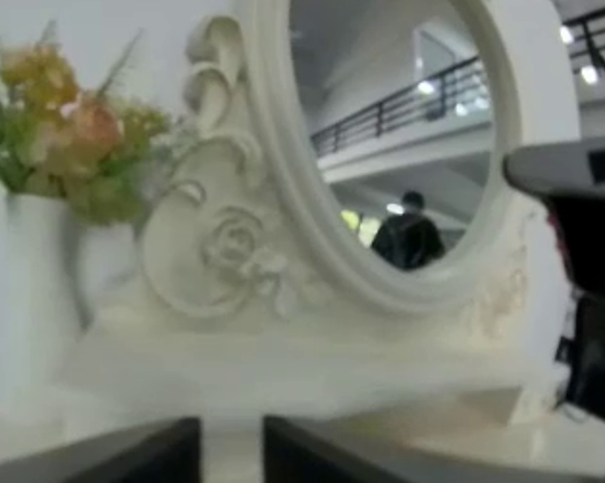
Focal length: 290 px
**Question:** Distance of the flowers at column 51, row 137 from the lens? Round it.
**Answer:** ~14 centimeters

**Question:** What's the camera depth reading for point column 189, row 89? Round it.
**Answer:** ~25 centimeters

**Question:** Depth comparison between point column 201, row 335 and point column 58, row 145: which is farther?
**Answer:** point column 201, row 335

**Question:** Find which of point column 459, row 293 and point column 210, row 79 lies farther from the camera.
**Answer:** point column 459, row 293

**Question:** Is point column 336, row 297 further back in the scene than point column 405, row 335? Write 1 for yes and 0 for no.
**Answer:** 0

**Question:** Point column 58, row 145 and point column 459, row 293: distance? Round it.
**Answer:** ~49 centimeters

